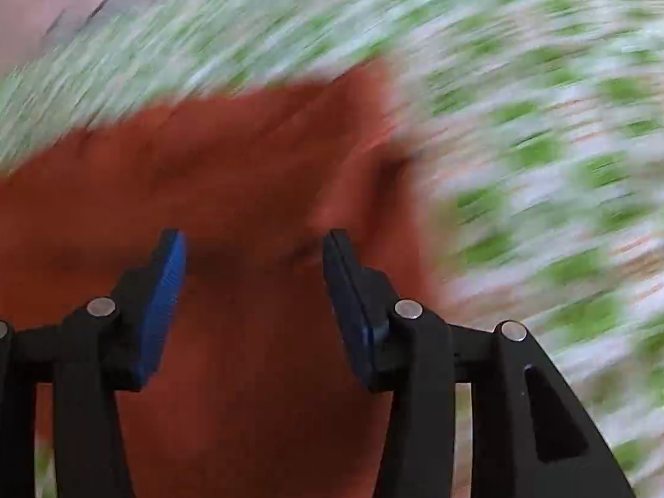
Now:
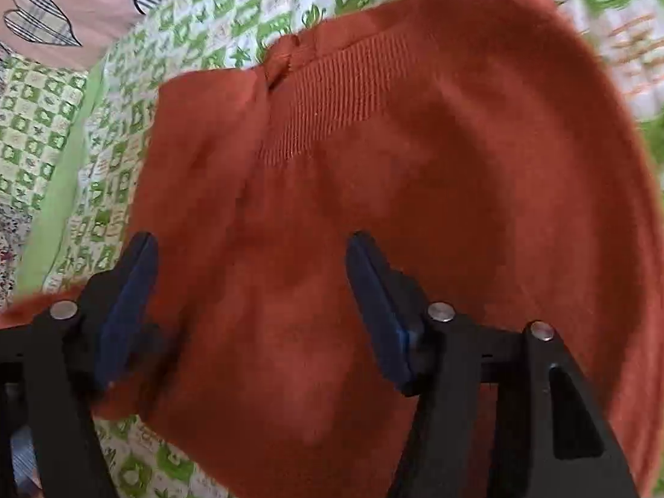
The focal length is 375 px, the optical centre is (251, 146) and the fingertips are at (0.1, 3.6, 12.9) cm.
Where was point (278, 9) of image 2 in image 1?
[170, 78]
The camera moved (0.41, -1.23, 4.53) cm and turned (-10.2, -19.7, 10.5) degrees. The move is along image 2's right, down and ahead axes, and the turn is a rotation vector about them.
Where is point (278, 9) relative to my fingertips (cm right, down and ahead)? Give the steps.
Same point in image 1: (170, 78)
Lens distortion: small
Without the rotation = (170, 78) rotated by (10.2, 19.7, -10.5) degrees = (282, 13)
Shift in x = 282 − 278 = 4 px, too small to triangulate
Depth ≈ 31.2 cm
Right of the camera ≈ 2.4 cm
Down from the camera ≈ -11.9 cm
From the fingertips = (right, down, depth) − fingertips = (2.4, -11.9, 31.2) − (0.1, 3.6, 12.9) = (2.3, -15.5, 18.3) cm
If I closed now, would that point be between the fingertips? no
